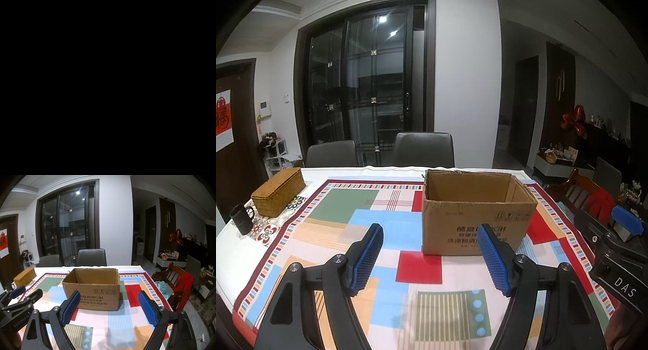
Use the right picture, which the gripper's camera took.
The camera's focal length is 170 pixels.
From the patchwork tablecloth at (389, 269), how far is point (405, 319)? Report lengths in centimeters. It comes to 12.1cm.
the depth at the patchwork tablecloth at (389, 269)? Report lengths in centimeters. About 31.3cm from the camera.
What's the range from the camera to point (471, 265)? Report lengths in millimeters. The camera is 325mm from point (471, 265).
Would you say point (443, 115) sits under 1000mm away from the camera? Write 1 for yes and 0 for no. 0
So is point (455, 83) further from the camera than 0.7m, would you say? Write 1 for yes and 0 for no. 1
